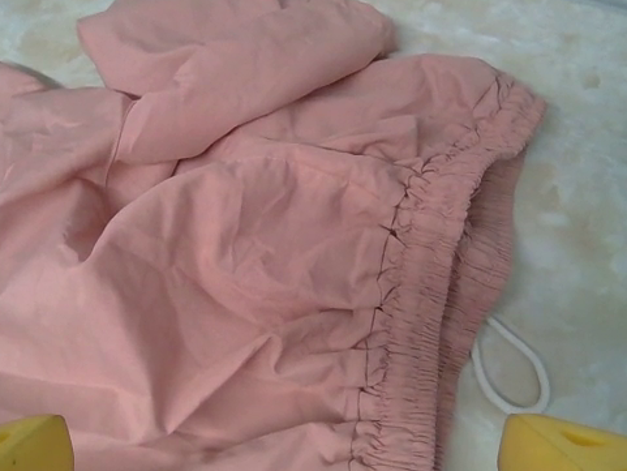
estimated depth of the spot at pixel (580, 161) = 36.8 cm
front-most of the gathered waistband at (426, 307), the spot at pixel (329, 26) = the gathered waistband at (426, 307)
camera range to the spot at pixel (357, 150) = 32.5 cm
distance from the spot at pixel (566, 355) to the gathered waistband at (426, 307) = 8.8 cm
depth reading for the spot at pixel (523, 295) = 32.3 cm
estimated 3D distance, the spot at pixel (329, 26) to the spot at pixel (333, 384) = 25.3 cm
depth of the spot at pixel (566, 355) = 30.4 cm
